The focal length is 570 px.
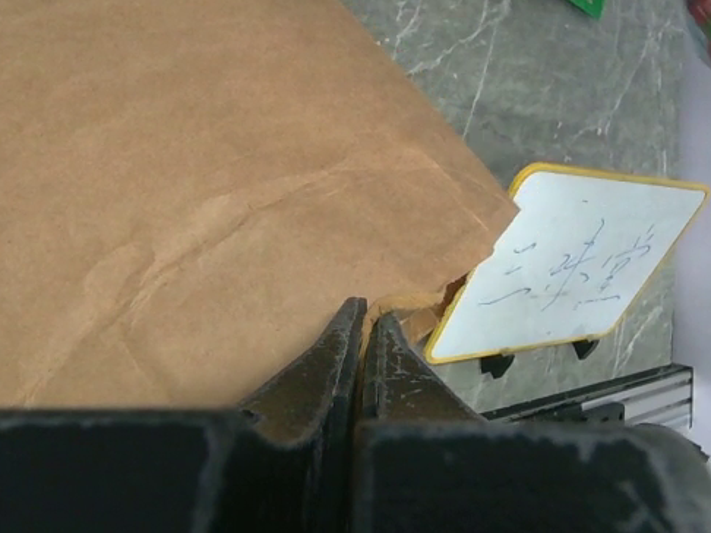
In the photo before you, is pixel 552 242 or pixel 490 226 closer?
pixel 490 226

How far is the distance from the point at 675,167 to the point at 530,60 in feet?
1.099

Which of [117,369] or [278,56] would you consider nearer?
[117,369]

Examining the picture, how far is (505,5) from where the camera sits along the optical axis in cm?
58.3

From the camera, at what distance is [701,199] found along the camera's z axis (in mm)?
570

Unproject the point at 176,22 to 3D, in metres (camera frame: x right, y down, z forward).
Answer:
(-0.065, -0.089, 0.209)

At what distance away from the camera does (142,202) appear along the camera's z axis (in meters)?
0.176

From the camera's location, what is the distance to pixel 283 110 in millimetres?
194

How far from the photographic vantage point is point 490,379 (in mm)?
612

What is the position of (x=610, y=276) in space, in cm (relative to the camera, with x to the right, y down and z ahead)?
(26.9, 1.0, 58.5)

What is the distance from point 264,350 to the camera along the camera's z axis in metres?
0.150

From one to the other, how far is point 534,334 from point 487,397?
3.36 inches

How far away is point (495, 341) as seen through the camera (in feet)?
1.829

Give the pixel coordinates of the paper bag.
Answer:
[148,153]

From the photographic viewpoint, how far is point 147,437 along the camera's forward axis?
0.036 metres

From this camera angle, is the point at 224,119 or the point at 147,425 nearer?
the point at 147,425

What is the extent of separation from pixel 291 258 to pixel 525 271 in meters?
0.383

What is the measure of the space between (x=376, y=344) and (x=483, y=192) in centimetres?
9.6
